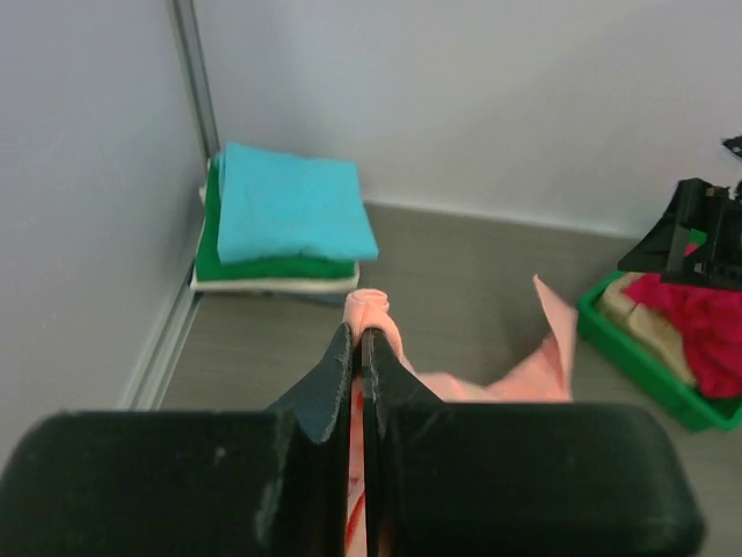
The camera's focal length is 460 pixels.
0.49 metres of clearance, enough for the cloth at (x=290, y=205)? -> Yes.
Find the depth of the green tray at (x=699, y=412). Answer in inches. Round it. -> 23
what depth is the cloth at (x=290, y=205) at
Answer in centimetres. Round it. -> 65
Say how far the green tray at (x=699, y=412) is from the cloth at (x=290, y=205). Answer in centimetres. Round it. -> 62
